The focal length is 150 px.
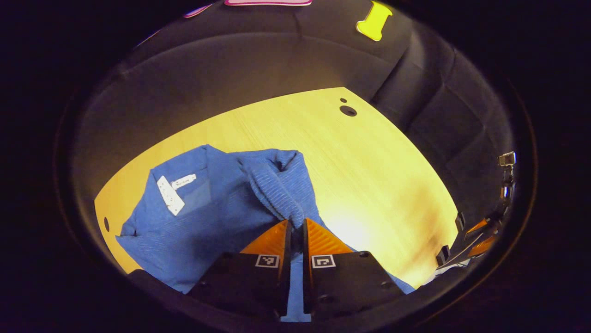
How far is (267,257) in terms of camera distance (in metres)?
0.073

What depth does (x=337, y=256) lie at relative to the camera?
7.3 cm
